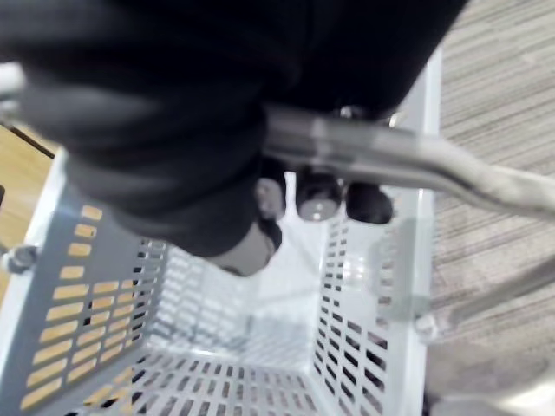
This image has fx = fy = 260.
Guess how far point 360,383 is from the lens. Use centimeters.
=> It's about 20.4 cm away.
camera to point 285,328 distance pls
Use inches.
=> It's roughly 13.2 in from the lens.
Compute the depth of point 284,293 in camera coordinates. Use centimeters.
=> 34.1 cm from the camera.
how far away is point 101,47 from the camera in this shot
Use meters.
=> It's 0.037 m away.
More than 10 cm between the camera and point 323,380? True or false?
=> true
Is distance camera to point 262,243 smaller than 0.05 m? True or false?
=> false
